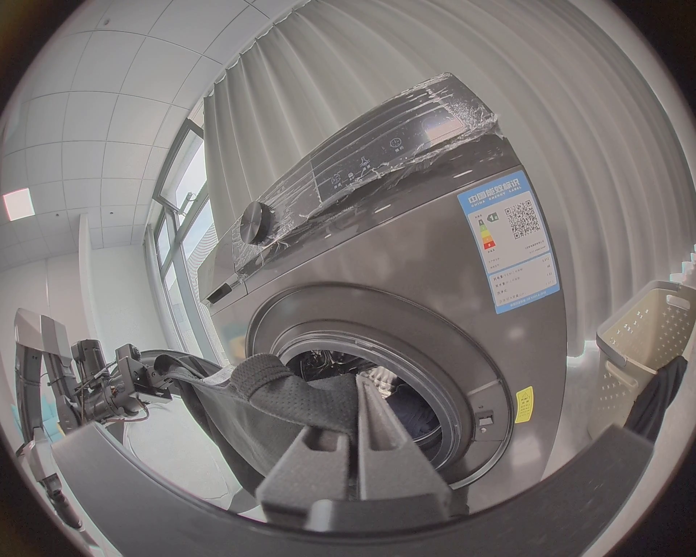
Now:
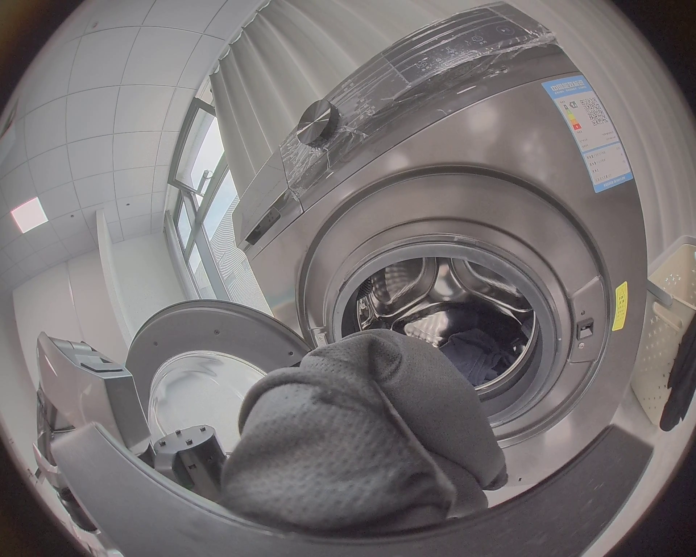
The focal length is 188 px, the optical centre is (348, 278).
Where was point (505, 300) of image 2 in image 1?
hidden
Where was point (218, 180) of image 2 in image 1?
[200, 203]
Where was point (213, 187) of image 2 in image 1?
[195, 210]
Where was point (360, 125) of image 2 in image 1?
[283, 237]
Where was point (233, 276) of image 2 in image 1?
hidden
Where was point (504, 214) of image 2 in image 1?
[398, 326]
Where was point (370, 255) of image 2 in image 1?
[296, 340]
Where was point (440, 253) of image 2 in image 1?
[345, 350]
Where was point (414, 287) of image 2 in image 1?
hidden
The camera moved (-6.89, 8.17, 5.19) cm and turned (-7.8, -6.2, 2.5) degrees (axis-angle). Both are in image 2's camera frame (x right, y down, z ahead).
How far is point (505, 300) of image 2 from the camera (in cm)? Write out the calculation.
Same point in image 1: hidden, so can't triangulate
Depth by eye: about 38.6 cm
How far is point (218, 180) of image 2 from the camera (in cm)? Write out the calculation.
Same point in image 1: (200, 203)
Lens distortion: too large to triangulate
Depth by eye: about 164.9 cm
